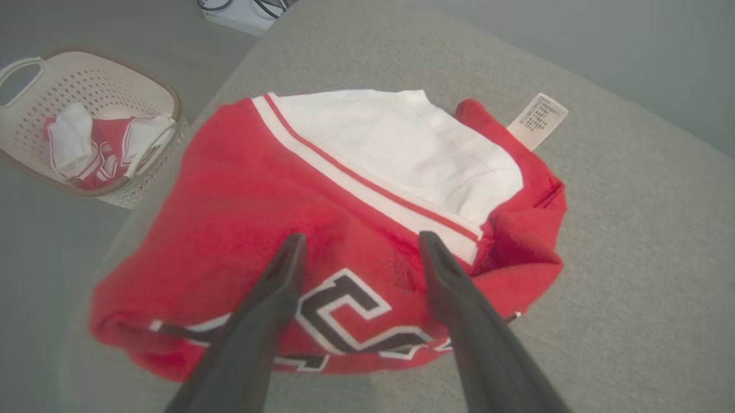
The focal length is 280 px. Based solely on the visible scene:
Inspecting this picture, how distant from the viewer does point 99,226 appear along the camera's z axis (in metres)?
0.541

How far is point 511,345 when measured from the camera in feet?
0.204

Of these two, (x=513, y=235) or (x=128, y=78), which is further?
(x=128, y=78)

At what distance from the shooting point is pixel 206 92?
67.8cm

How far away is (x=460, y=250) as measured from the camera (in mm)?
130

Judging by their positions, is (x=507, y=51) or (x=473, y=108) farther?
(x=507, y=51)

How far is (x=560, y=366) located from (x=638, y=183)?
0.195m

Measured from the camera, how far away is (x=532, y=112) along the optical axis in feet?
0.607

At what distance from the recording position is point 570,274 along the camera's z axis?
0.707 feet

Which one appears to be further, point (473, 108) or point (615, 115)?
point (615, 115)

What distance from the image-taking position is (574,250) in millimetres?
223

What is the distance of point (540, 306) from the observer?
205mm

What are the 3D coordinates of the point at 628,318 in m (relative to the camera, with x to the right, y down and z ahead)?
(0.204, 0.076, 0.211)

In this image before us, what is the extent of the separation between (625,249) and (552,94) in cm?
16.7

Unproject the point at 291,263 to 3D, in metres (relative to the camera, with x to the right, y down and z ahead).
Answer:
(-0.023, 0.013, 0.087)

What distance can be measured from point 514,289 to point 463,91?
0.718 ft

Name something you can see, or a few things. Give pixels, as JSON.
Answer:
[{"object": "crumpled red-and-white cloth jersey", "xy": [229, 201]}]

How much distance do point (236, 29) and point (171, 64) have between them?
0.195 m
